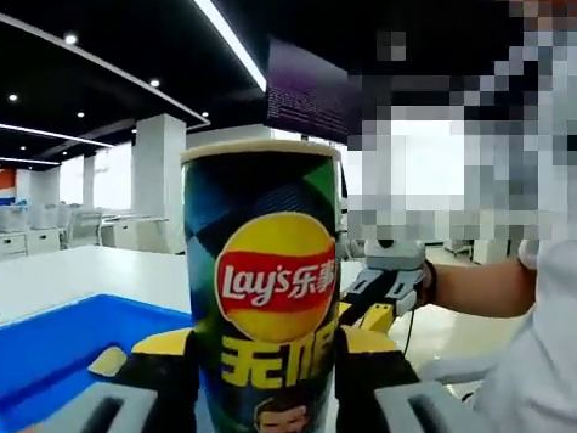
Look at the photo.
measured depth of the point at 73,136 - 3.92 meters
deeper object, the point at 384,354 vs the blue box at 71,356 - the blue box at 71,356
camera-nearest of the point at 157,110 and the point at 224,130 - the point at 157,110
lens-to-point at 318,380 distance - 0.09 meters
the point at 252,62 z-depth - 2.53 meters
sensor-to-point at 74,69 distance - 2.04 meters
